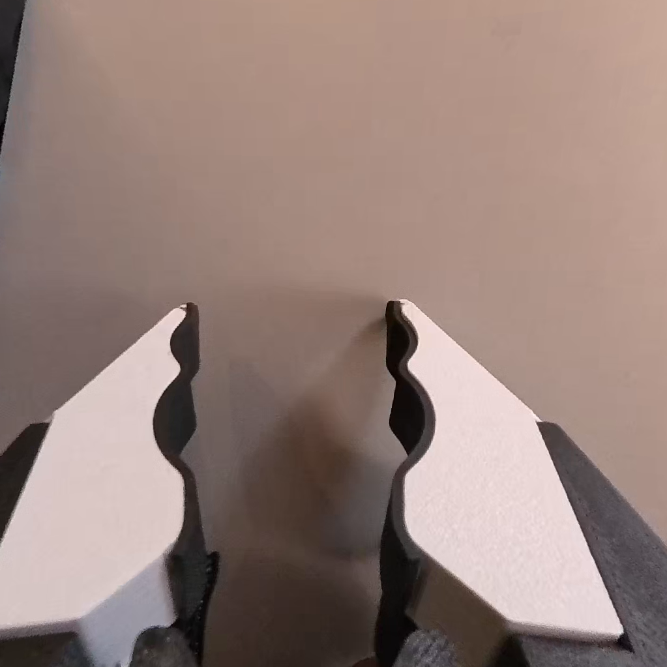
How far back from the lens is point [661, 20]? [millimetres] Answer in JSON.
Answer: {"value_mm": 162}
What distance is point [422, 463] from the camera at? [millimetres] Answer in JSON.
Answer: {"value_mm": 86}
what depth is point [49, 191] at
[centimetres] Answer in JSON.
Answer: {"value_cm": 20.3}
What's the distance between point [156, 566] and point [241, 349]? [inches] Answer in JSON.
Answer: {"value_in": 4.1}
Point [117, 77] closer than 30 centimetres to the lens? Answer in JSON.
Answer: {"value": true}
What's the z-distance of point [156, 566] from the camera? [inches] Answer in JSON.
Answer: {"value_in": 2.6}
